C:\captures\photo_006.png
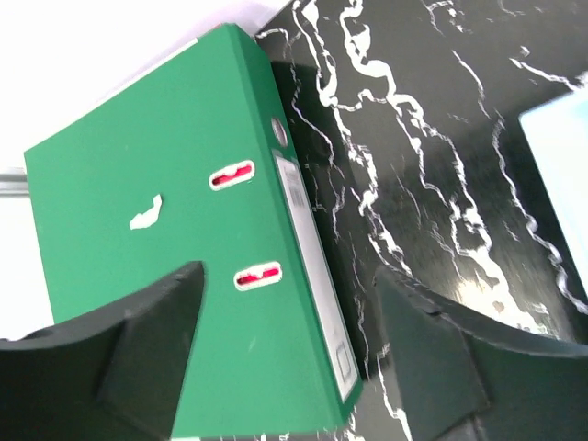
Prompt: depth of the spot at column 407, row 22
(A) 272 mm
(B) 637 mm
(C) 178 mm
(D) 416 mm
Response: A

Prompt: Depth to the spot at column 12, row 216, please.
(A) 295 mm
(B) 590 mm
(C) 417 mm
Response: C

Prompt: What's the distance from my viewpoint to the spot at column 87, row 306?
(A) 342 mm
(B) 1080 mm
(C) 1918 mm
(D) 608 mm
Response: A

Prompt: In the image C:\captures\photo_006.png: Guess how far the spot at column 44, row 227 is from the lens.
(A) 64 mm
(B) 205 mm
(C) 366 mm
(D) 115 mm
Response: C

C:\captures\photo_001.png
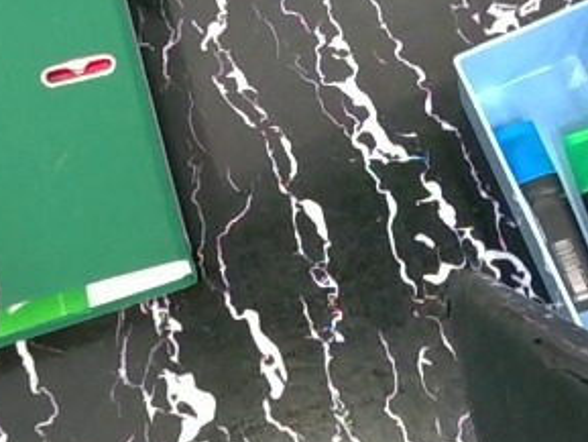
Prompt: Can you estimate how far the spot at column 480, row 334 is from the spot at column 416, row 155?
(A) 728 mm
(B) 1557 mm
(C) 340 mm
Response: C

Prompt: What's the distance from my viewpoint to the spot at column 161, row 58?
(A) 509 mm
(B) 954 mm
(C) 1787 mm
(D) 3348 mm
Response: A

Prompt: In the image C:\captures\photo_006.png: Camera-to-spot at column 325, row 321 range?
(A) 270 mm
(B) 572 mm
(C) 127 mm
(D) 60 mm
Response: A

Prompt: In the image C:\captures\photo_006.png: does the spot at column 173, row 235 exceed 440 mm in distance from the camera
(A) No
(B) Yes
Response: A

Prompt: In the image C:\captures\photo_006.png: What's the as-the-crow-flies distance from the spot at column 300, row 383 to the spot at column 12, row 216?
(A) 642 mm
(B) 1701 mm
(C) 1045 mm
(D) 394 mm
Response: D

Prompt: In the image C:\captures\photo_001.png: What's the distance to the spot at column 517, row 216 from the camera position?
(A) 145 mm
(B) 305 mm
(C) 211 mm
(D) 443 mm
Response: D

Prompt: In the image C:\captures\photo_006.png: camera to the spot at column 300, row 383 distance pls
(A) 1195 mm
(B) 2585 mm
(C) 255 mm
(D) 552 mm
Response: C

